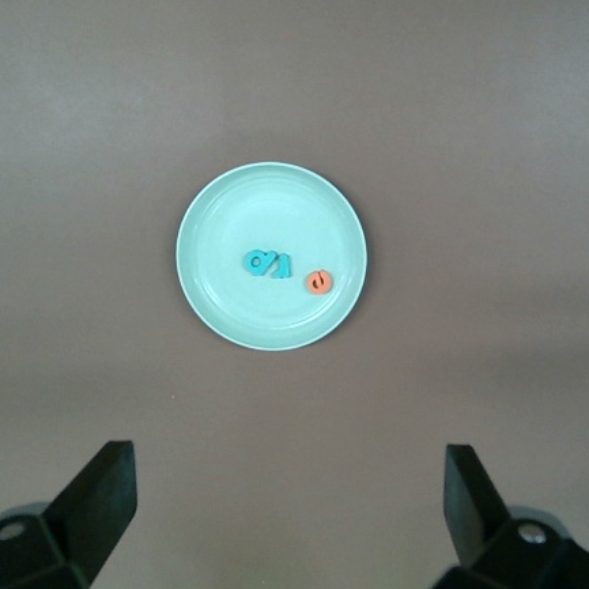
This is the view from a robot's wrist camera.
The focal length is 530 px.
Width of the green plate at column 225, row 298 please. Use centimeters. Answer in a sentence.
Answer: The green plate at column 225, row 298 is approximately 20.1cm in width.
